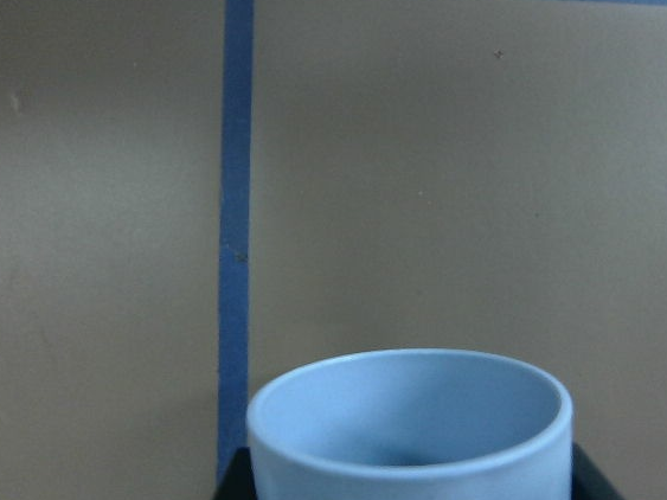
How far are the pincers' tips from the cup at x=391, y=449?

Approximately 1.2 centimeters

